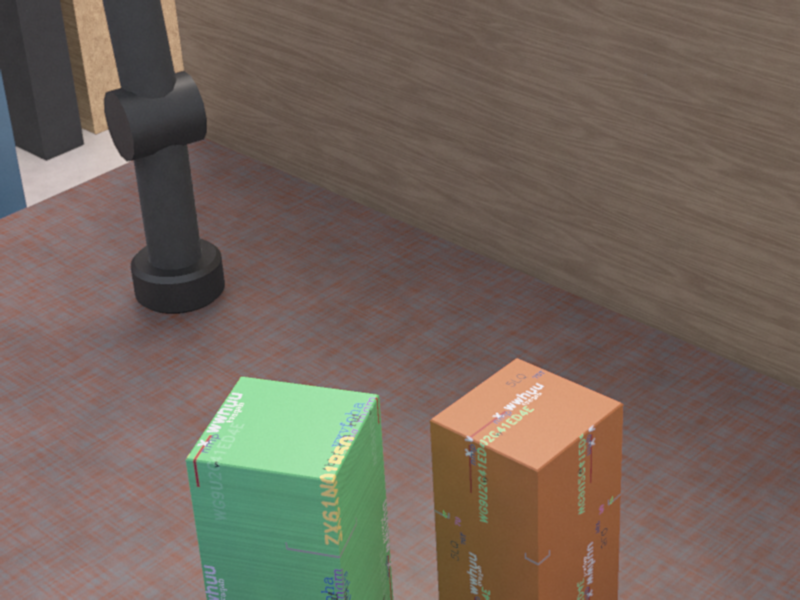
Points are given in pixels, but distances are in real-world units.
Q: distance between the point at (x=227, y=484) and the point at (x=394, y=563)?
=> The estimated distance from the point at (x=394, y=563) to the point at (x=227, y=484) is 0.27 m.
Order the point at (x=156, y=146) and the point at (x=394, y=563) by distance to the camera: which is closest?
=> Of the point at (x=156, y=146) and the point at (x=394, y=563), the camera is closer to the point at (x=394, y=563).
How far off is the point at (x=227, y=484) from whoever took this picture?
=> In camera coordinates, the point at (x=227, y=484) has a depth of 0.78 m.
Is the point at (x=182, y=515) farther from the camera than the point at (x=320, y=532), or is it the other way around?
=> Measured from the camera, the farther of the point at (x=182, y=515) and the point at (x=320, y=532) is the point at (x=182, y=515).
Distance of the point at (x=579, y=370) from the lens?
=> The camera sees the point at (x=579, y=370) at a depth of 1.20 m.
